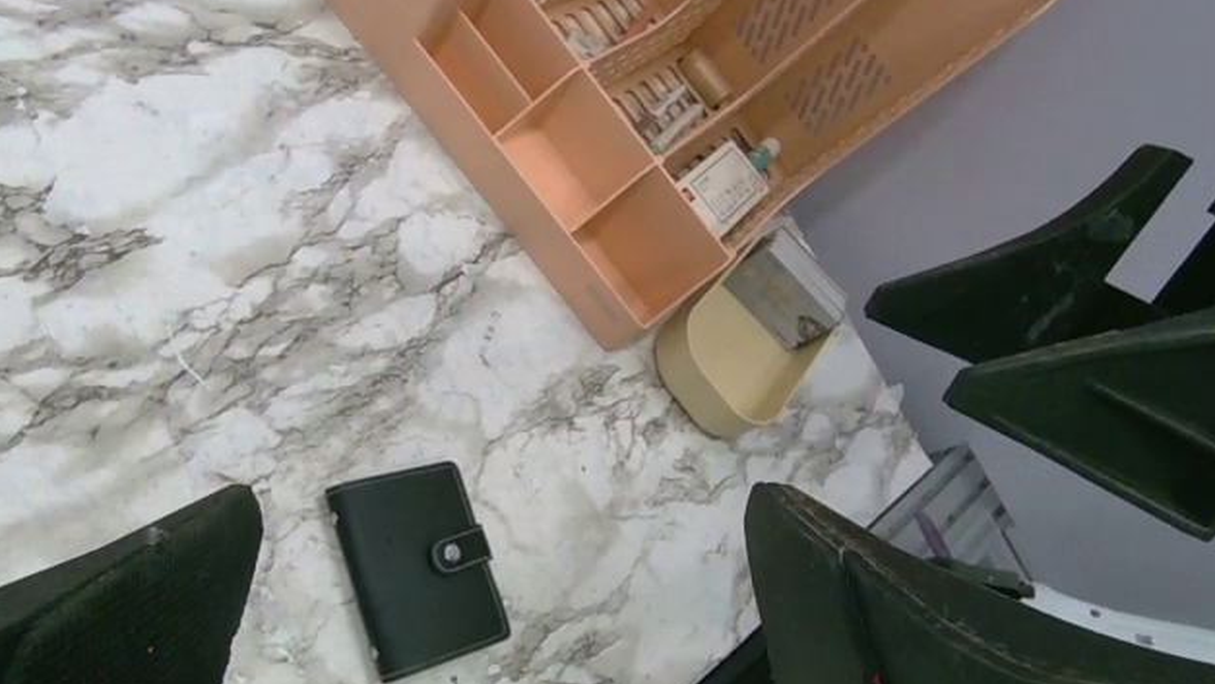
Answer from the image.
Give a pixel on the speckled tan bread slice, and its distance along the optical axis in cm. no speckled tan bread slice in view
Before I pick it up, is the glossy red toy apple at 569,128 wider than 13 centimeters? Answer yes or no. glossy red toy apple not visible
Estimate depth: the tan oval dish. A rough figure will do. 66 centimeters
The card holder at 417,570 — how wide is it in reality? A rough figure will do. 8 centimeters
